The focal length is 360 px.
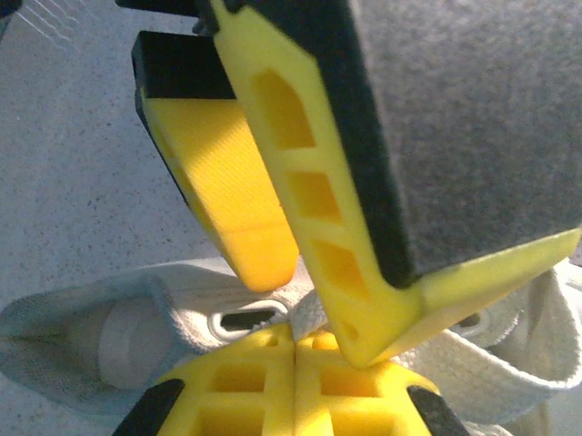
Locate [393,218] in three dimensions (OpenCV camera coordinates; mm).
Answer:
(10, 0, 35)

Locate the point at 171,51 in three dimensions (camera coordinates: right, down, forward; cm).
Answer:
(-3.1, -4.3, 9.0)

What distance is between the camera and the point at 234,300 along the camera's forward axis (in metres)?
0.110

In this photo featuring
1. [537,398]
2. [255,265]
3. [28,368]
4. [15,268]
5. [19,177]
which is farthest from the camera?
[19,177]

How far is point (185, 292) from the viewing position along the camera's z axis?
113 millimetres

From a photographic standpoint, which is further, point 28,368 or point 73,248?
point 73,248

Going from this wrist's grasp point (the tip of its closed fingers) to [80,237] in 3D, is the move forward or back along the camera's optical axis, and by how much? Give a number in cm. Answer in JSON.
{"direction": "forward", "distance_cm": 17.5}

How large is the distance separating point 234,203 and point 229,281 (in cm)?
3.1

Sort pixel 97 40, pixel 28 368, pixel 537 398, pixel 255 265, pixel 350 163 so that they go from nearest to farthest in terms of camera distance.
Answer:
pixel 350 163 → pixel 537 398 → pixel 255 265 → pixel 28 368 → pixel 97 40

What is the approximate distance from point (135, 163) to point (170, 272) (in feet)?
0.578

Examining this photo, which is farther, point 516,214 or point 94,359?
point 94,359

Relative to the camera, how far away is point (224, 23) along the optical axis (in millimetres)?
44

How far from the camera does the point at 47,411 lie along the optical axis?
22.7cm

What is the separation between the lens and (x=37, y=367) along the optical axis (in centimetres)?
13.0

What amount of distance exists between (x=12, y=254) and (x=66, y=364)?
0.715 ft

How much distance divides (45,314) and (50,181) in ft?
0.716

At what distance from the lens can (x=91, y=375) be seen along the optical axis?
139mm

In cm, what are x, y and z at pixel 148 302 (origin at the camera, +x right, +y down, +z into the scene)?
(-5.6, 3.4, 14.0)

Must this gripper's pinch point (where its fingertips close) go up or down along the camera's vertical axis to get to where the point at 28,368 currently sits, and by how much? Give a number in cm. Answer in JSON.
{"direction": "down", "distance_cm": 2.1}

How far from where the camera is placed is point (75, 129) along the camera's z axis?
318 mm

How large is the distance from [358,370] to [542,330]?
5.7 centimetres

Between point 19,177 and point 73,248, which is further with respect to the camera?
point 19,177

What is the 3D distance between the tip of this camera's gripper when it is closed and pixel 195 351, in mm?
30

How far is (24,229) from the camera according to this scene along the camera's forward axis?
301 millimetres

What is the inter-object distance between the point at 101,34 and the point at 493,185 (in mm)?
425

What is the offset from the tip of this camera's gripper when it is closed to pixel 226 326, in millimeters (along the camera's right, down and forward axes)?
(-21, -1, 13)

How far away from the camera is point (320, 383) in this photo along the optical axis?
0.223 ft
